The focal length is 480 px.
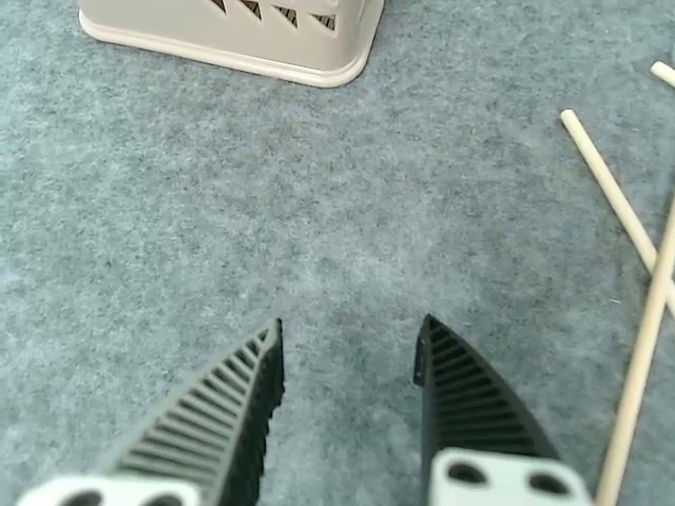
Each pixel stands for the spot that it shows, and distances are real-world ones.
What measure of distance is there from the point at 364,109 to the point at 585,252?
11.4 centimetres

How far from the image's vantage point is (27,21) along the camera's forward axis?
24.6 cm

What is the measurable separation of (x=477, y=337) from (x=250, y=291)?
9.0 cm

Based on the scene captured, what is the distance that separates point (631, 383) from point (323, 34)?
0.596 feet

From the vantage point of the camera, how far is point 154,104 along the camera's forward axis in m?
0.23

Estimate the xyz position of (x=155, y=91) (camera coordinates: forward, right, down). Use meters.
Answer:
(0.228, -0.086, -0.078)

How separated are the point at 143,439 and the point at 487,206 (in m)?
0.16

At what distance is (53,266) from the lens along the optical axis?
0.20 meters

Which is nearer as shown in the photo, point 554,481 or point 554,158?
point 554,481

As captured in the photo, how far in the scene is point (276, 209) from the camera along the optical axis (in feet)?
0.67

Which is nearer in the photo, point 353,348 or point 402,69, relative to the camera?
point 353,348

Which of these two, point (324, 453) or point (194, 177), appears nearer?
point (324, 453)

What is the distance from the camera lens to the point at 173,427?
0.09 metres

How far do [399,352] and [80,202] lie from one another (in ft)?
0.49

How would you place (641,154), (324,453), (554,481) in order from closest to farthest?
(554,481) < (324,453) < (641,154)

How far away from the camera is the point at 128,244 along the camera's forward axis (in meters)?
0.20

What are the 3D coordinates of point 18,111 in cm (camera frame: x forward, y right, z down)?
(22.6, -15.0, -6.8)

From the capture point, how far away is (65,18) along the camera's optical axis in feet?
0.81

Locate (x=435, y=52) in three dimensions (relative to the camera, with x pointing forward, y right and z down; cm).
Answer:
(23.3, 4.9, -9.8)

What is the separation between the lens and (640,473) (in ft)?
0.54

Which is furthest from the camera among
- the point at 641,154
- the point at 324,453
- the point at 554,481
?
the point at 641,154

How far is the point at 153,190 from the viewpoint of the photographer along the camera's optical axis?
20.9 centimetres

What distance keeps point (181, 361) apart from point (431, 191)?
12.3cm
